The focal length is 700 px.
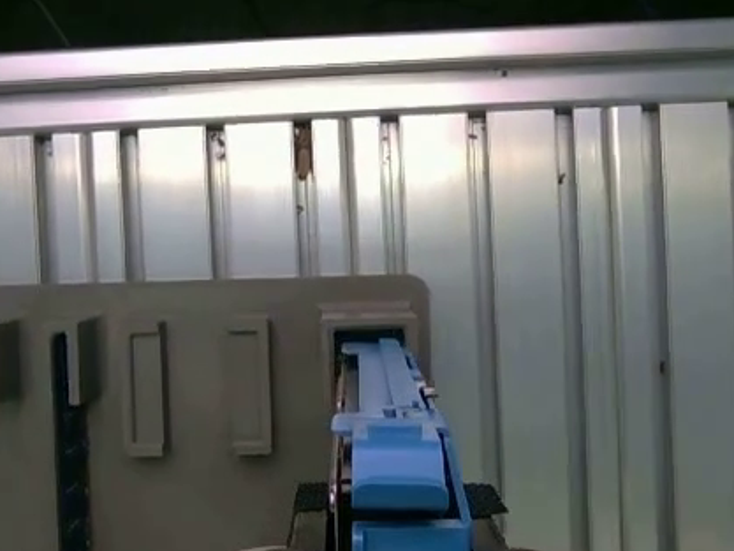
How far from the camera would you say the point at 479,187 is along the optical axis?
1.059ft

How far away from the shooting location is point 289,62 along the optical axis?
312mm

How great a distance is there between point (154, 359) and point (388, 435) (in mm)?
185

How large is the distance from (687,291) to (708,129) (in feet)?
0.245

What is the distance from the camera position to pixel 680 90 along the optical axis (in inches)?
12.49

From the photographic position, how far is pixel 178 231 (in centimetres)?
31.6

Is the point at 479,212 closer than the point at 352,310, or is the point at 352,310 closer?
the point at 352,310

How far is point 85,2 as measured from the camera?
110.9cm

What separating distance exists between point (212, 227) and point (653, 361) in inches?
8.36

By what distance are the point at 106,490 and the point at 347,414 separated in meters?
0.192

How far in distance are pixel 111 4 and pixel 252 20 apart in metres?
0.233

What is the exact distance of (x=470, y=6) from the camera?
1118mm

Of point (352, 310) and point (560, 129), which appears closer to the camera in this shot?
point (352, 310)

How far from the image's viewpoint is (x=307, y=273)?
32.1cm

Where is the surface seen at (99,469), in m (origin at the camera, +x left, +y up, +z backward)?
(0.120, -0.087, -0.313)

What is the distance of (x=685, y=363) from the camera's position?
326 mm

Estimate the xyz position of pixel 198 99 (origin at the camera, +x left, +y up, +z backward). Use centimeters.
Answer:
(7.7, 8.0, -31.4)

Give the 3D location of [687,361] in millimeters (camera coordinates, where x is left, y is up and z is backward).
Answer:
(-147, -39, -326)

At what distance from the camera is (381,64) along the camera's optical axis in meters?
0.312

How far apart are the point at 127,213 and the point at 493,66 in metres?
0.181
